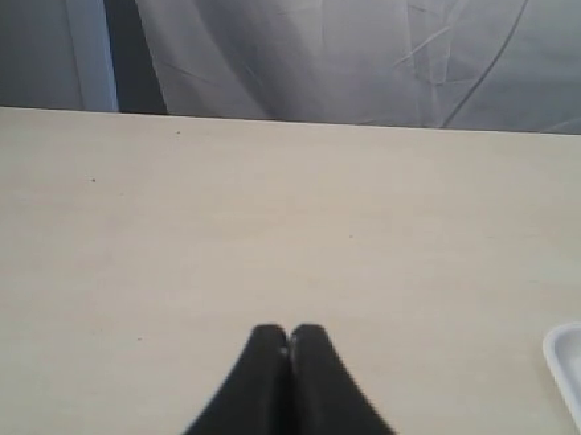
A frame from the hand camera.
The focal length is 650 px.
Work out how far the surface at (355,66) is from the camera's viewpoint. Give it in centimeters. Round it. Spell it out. eighty-two centimetres
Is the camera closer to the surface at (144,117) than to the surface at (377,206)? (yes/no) no
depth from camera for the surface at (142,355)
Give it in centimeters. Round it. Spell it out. thirty-nine centimetres
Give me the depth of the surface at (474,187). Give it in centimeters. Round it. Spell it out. fifty-seven centimetres
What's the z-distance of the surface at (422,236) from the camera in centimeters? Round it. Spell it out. fifty centimetres
